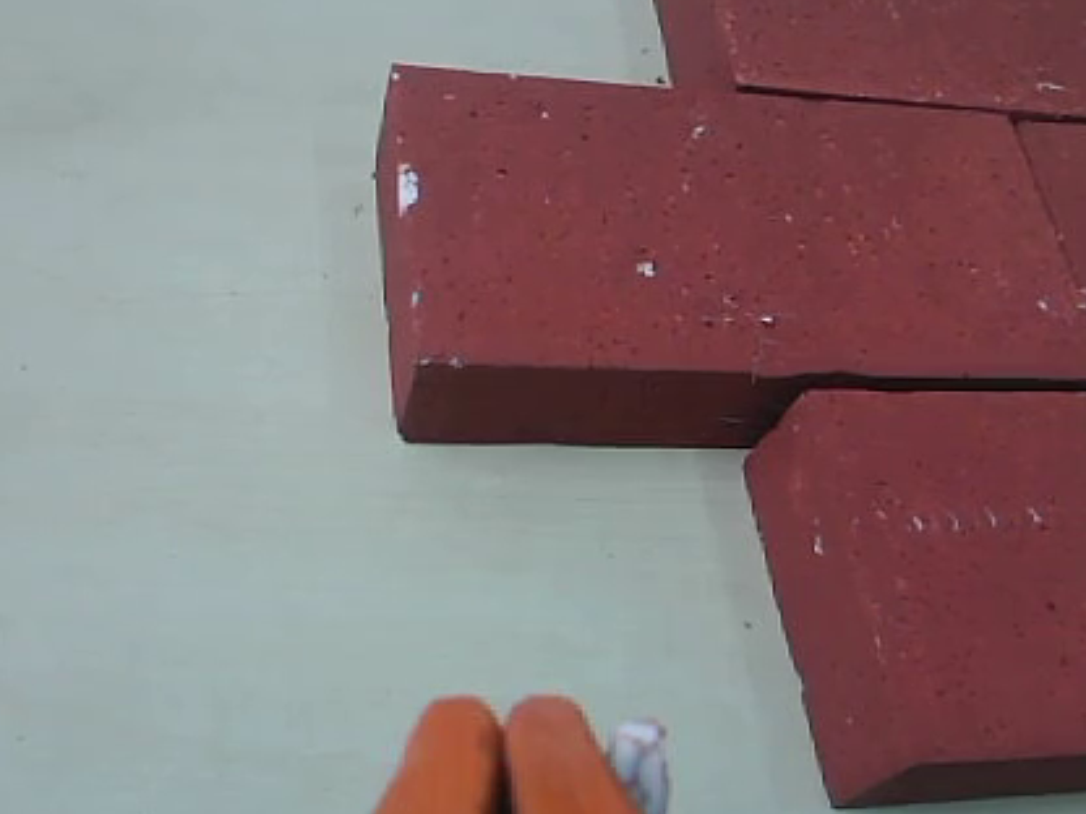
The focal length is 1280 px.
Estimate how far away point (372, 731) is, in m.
0.37
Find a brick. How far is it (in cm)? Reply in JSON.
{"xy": [1045, 593], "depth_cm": 38.5}
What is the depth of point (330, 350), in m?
0.43
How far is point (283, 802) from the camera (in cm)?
35.5
